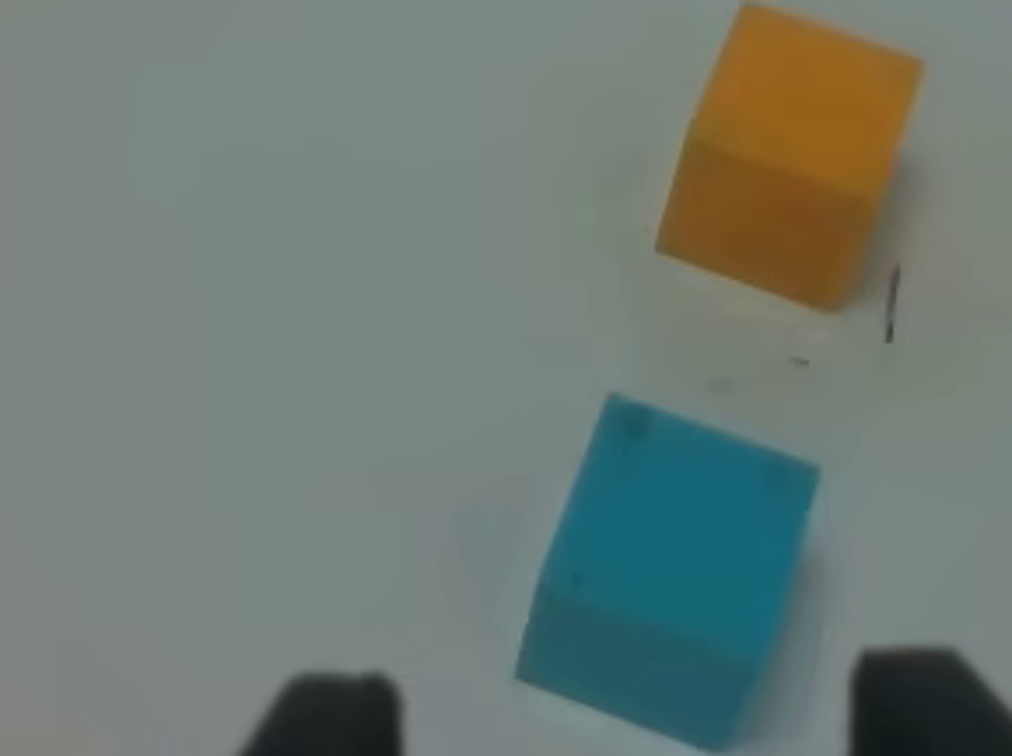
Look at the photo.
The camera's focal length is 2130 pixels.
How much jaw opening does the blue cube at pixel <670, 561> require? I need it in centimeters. The blue cube at pixel <670, 561> is approximately 4.2cm in width.
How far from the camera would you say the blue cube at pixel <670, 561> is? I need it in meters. The distance from the camera to the blue cube at pixel <670, 561> is 0.361m.
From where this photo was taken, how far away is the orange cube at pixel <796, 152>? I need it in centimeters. Seen from the camera, the orange cube at pixel <796, 152> lies at a depth of 41.9cm.
